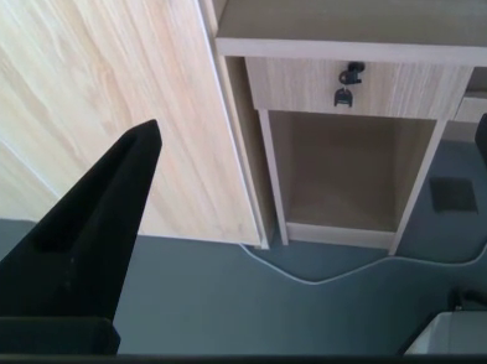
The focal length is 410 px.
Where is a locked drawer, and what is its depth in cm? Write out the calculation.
Position in the image: (373, 89)
Opposite edges: (251, 85), (463, 92)
Span in pixels = sqrt((463 - 251)^2 + (92 - 85)^2) = 212 px
Actual span: about 29.6 cm
Depth = focal length * actual span / span in pixels = 410 * 29.6 / 212 = 57.2 cm
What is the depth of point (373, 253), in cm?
106.4
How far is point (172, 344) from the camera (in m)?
0.933
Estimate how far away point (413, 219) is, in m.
1.117
